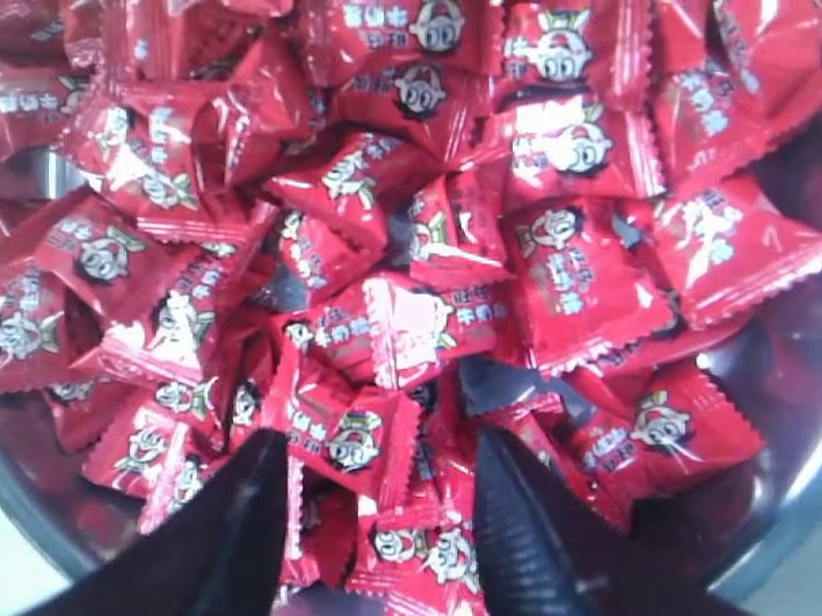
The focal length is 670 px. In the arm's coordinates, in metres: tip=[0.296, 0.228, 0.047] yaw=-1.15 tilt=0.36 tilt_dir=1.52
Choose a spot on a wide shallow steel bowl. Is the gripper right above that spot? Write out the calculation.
Wide shallow steel bowl: pixel (730, 529)
Going straight down, the gripper lands at: (441, 393)
Error right in the picture ≈ 0.062 m
Error up in the picture ≈ -0.015 m
Picture right, in the arm's axes = (cos(yaw), sin(yaw)) = (cos(-1.15), sin(-1.15)) = (0.408, -0.913)
Picture up, in the arm's axes = (-sin(yaw), cos(yaw)) = (0.913, 0.408)
Move = error right × picture right + error up × picture up = 0.062 × (0.408, -0.913) + (-0.015) × (0.913, 0.408) = (0.012, -0.063) m
New position = tip + move = (0.296, 0.228) + (0.012, -0.063) = (0.308, 0.165) m
Length of the move = √(0.012² + (-0.063)²) = 0.064 m
Lined up (within 0.02 m)? 0.064 ≥ 0.02, so no
